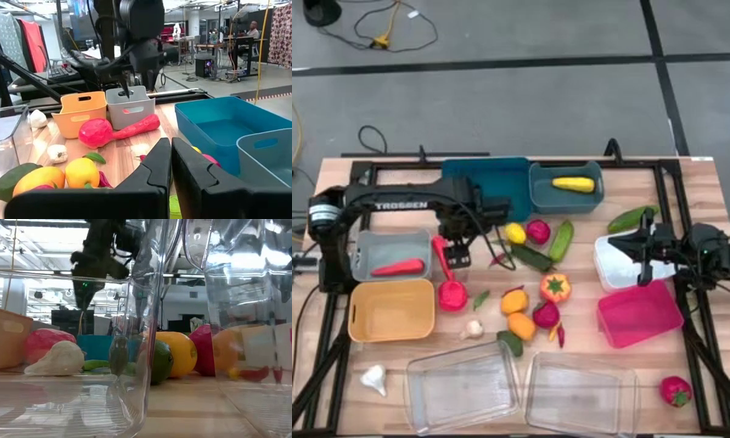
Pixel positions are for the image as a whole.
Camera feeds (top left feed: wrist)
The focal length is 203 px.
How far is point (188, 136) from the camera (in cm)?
48.6
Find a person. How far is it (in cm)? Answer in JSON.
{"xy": [253, 30], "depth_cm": 465.1}
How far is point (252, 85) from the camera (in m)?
4.288
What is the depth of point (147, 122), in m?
0.544
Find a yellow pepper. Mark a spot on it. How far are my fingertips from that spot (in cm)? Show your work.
Where the fingertips would meet: pixel (171, 147), depth ≈ 10.9 cm
Yellow pepper: pixel (84, 172), depth ≈ 32.6 cm
Forward = object depth − fingertip depth = 32.6 − 10.9 = 21.7 cm
Right of the fingertips ≈ -11.9 cm
Down from the fingertips ≈ 7.8 cm
Distance = √(forward² + right² + down²) = √(21.7² + (-11.9)² + 7.8²) = 25.9 cm
